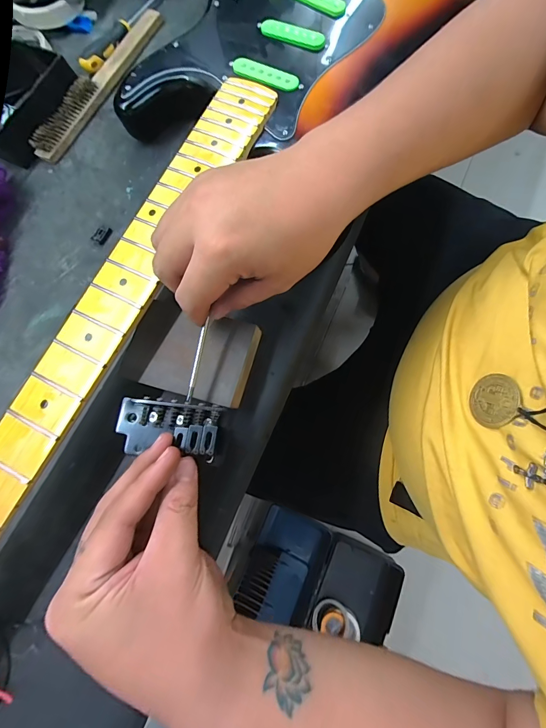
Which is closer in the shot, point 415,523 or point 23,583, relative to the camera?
point 23,583

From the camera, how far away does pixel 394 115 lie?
0.613 feet

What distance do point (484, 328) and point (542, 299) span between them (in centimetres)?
5.7

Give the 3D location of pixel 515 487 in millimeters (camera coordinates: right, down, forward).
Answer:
(167, 80, 225)

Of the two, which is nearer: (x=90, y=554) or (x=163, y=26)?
(x=90, y=554)

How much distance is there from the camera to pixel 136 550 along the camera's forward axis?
24.9cm

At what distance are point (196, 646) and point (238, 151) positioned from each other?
343 mm

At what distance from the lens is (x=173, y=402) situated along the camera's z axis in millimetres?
258

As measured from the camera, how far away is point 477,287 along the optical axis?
0.997 ft

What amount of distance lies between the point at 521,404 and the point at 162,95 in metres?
0.428

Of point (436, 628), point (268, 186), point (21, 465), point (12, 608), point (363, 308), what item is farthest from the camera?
point (363, 308)

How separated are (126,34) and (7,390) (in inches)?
16.71

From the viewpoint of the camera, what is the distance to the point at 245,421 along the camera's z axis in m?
0.290

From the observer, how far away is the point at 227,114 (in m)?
0.274

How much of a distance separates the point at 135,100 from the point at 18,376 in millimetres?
287

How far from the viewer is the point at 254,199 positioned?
0.593ft

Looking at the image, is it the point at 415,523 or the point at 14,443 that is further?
the point at 415,523

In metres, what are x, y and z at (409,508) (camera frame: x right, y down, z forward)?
(0.168, 0.163, 0.410)

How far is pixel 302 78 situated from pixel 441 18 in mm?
163

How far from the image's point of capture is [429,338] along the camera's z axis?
1.124 ft

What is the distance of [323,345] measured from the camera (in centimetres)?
102.6

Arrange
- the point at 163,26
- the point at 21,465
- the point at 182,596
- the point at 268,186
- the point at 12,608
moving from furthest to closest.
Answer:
the point at 163,26
the point at 12,608
the point at 21,465
the point at 182,596
the point at 268,186

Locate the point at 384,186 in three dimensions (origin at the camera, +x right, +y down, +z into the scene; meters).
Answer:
(0.081, -0.130, 0.212)
